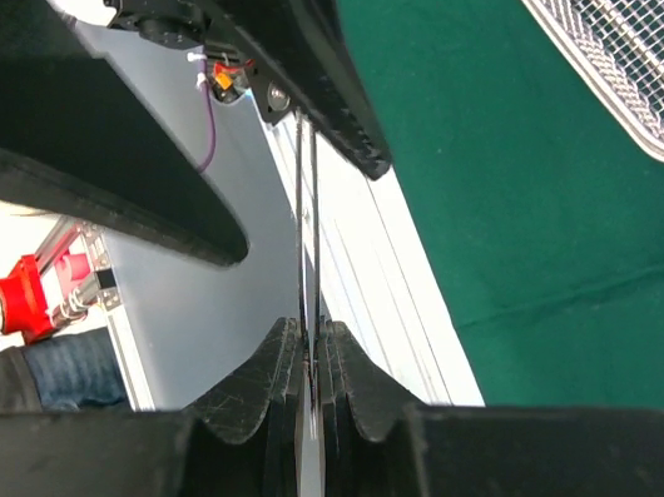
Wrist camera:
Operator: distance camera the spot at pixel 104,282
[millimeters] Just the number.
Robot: 761
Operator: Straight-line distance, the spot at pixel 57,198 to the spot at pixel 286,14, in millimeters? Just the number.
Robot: 52
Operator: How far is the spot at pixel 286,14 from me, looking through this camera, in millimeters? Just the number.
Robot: 73
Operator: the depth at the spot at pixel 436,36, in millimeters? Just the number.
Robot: 340
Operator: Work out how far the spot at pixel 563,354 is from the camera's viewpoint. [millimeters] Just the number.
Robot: 312
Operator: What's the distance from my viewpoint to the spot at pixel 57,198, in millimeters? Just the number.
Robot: 87
